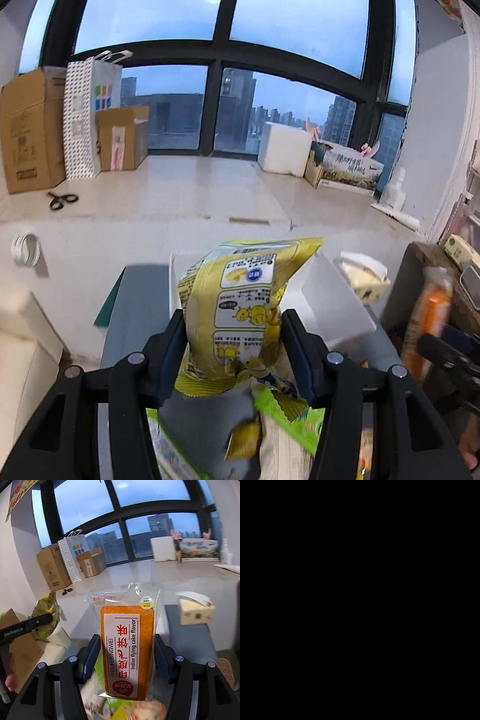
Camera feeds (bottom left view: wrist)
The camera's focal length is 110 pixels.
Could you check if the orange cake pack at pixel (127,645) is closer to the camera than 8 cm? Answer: no
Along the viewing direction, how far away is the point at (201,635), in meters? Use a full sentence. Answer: The point at (201,635) is at a depth of 0.299 m.
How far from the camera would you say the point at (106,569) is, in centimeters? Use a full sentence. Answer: The camera sees the point at (106,569) at a depth of 95.7 cm.
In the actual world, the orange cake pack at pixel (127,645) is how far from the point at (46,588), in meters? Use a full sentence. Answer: The segment joining the orange cake pack at pixel (127,645) and the point at (46,588) has a length of 1.054 m.
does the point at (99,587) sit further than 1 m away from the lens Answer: no
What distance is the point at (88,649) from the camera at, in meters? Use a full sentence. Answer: From the viewpoint of this photo, the point at (88,649) is 0.085 m away.
